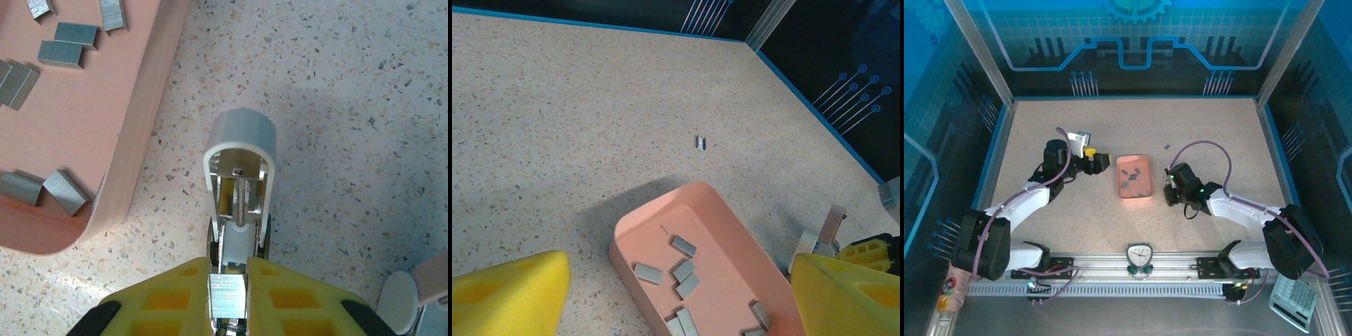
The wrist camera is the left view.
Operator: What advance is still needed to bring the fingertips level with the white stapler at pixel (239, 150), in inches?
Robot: about 0.4 in
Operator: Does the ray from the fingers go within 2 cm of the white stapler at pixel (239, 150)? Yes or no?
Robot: no
